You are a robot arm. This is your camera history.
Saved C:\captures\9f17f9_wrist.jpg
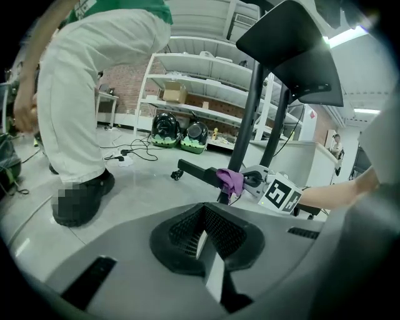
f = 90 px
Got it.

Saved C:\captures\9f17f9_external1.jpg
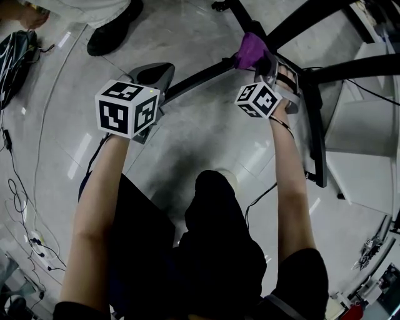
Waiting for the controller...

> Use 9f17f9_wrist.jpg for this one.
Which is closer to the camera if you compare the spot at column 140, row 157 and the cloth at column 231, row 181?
The cloth at column 231, row 181
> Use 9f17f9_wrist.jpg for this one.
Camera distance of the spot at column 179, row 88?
Around 1.046 metres
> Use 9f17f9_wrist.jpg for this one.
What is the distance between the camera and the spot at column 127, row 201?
Around 0.287 metres
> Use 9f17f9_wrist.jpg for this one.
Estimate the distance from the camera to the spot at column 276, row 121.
Around 0.367 metres
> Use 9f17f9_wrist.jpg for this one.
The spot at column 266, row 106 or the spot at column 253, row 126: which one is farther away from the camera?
The spot at column 266, row 106
